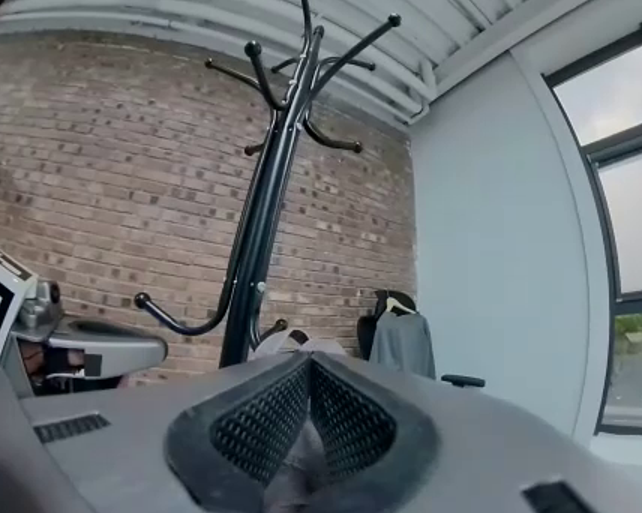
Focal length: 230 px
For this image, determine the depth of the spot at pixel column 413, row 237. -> Roughly 1623 millimeters.
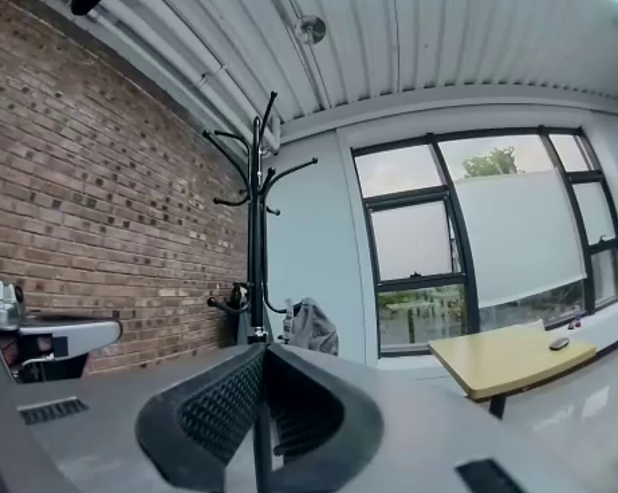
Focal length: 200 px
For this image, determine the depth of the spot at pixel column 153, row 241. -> Roughly 944 millimeters.
